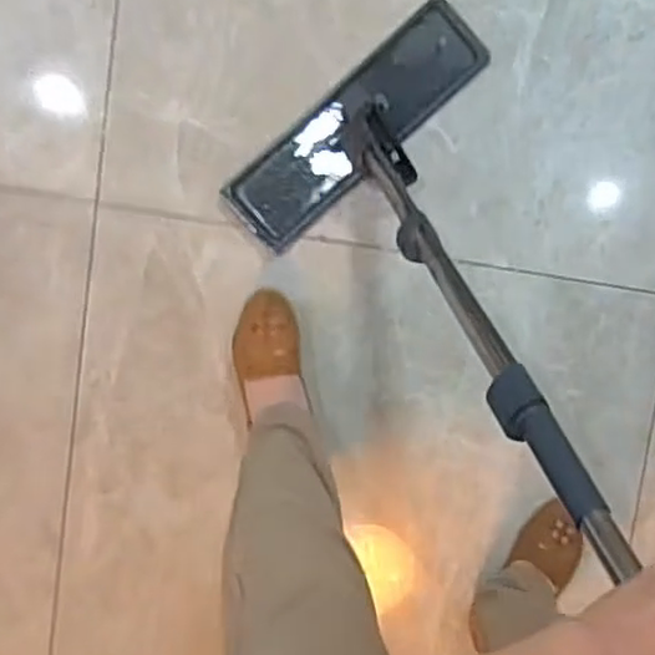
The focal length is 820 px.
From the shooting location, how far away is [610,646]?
0.45 metres

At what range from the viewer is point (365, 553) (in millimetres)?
1141

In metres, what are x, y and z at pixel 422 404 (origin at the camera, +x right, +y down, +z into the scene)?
(0.139, 0.108, 1.129)

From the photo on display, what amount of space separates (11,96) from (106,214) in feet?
0.62

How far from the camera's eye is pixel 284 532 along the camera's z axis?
0.74m

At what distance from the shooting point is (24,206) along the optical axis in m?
1.16

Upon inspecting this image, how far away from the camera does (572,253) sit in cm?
107.7

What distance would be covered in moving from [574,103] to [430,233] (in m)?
0.36

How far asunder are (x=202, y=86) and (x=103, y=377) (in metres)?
0.41

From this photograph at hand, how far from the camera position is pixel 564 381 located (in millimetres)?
1062

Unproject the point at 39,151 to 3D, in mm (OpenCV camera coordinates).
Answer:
(-365, -229, 1167)

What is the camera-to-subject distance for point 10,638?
4.020ft

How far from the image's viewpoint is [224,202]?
3.690ft

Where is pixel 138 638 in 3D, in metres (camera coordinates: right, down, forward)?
(-0.255, 0.442, 1.201)

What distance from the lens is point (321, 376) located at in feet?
3.72

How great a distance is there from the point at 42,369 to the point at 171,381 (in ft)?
0.56

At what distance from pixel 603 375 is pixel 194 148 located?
0.62 meters

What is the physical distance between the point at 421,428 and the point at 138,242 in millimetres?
453
